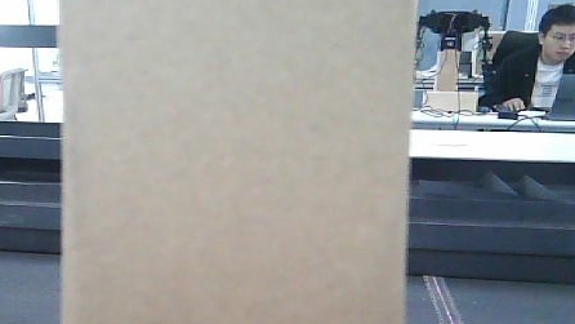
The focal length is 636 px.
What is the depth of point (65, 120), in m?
0.086
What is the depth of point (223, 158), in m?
0.086
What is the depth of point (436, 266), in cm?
95.4
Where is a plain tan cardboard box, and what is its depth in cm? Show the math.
Location: (238, 226)
Endpoints: (62, 277), (405, 277)
Span in pixels = 405 − 62 = 343 px
True span ≈ 4.7 cm
Distance = focal length × true span / span in pixels = 636 × 4.7 / 343 = 8.7 cm
